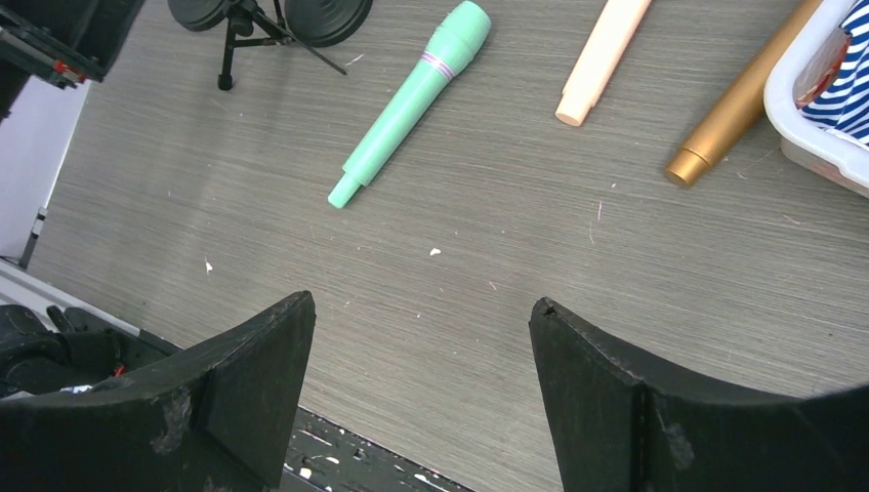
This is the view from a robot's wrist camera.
Query: teleop check: sideways distance from claw to the white basket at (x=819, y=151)?
Result: Right: 227 millimetres.
Query: so is the green microphone left of the tool tip or what
Result: No.
Query: How far does the TCP still need to travel forward to reach the level of the white basket?
Result: Approx. 122 millimetres.
Query: Tell me how much farther the gripper must advance to line up with the green microphone.
Result: Approx. 335 millimetres.
